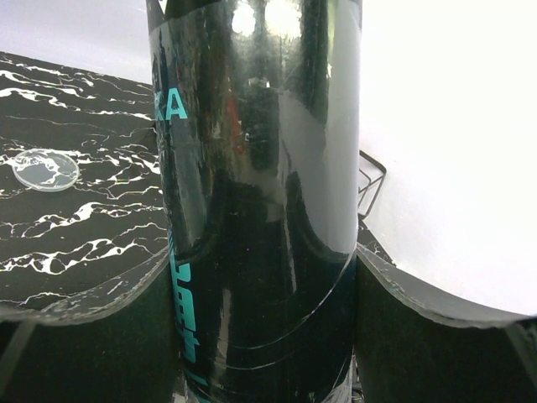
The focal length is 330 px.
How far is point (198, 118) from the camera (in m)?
0.08
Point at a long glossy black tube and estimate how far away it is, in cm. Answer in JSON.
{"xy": [256, 75], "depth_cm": 8.0}
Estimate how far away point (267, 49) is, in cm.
8.0
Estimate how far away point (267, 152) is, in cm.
8.3
